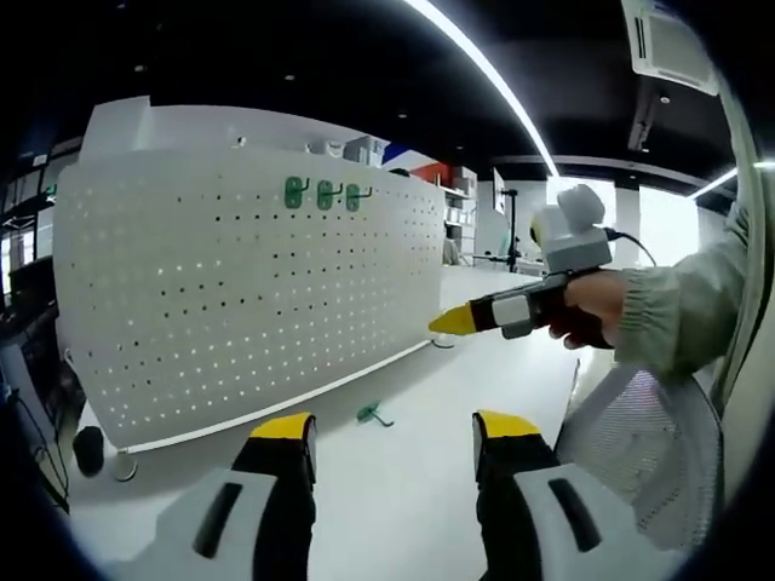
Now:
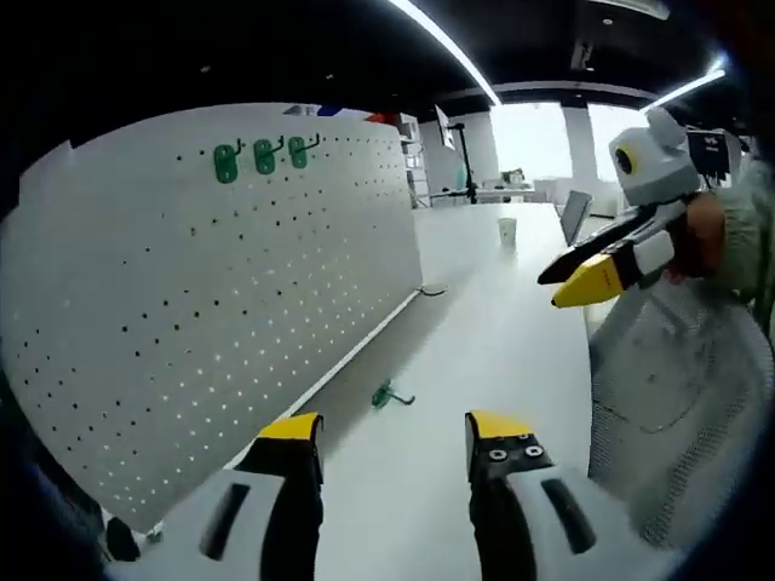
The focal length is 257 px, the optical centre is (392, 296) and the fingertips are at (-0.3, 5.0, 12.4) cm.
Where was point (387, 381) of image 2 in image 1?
[375, 403]
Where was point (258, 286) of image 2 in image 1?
[295, 296]
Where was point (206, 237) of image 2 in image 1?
[262, 246]
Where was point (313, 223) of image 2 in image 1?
[352, 259]
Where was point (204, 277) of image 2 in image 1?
[250, 276]
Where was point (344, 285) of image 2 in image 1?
[364, 317]
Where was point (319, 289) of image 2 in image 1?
[342, 314]
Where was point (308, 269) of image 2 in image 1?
[338, 295]
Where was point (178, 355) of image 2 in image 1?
[201, 328]
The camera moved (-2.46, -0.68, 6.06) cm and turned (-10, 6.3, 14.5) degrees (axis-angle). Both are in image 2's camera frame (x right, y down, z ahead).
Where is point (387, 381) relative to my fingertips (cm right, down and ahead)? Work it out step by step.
In image 1: (375, 403)
Lens distortion: too large to triangulate
Estimated depth ≈ 31.8 cm
Right of the camera ≈ -0.6 cm
Down from the camera ≈ 10.9 cm
Offset = (right, down, depth) - fingertips = (-0.6, 10.9, 31.8) - (-0.3, 5.0, 12.4) = (-0.3, 5.9, 19.4) cm
Between the fingers? no
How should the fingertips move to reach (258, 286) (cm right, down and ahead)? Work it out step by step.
In image 1: (295, 296)
Lens distortion: small
Without the rotation = (295, 296) rotated by (10, -6.3, -14.5) degrees = (258, 280)
Parallax in y = 280 - 286 = -6 px, too small to triangulate
Estimated depth ≈ 25.7 cm
Right of the camera ≈ -14.8 cm
Down from the camera ≈ -1.1 cm
Offset = (right, down, depth) - fingertips = (-14.8, -1.1, 25.7) - (-0.3, 5.0, 12.4) = (-14.5, -6.1, 13.3) cm
Between the fingers? no
